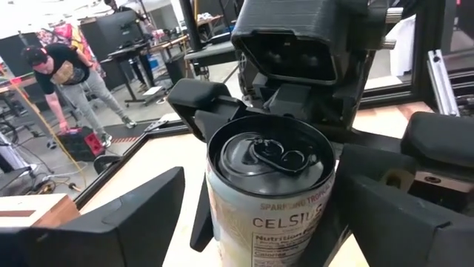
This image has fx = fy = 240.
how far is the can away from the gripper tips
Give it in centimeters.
1.9 centimetres
